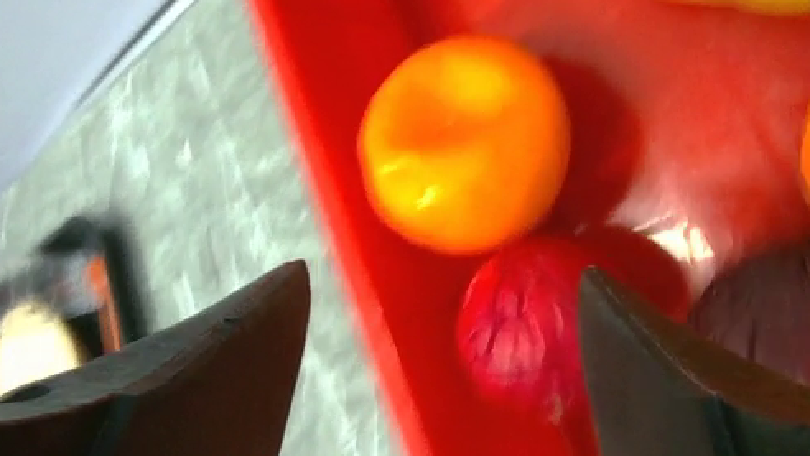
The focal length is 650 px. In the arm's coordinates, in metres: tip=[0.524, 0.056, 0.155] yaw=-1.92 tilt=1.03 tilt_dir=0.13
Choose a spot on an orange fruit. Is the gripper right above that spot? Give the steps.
Orange fruit: at (466, 129)
Spot straight below the gripper: (655, 245)
Error right in the image ≈ -0.046 m
Error up in the image ≈ 0.043 m
Image right, in the arm's axes = (cos(yaw), sin(yaw)) = (cos(-1.92), sin(-1.92)) = (-0.342, -0.940)
Image up, in the arm's axes = (-sin(yaw), cos(yaw)) = (0.940, -0.342)
Move = error right × image right + error up × image up = -0.046 × (-0.342, -0.940) + 0.043 × (0.940, -0.342) = (0.056, 0.029) m
New position = tip + move = (0.524, 0.056) + (0.056, 0.029) = (0.580, 0.085) m
Distance to move = √(0.056² + 0.029²) = 0.063 m
Lined up (within 0.02 m)? 0.063 ≥ 0.02, so no
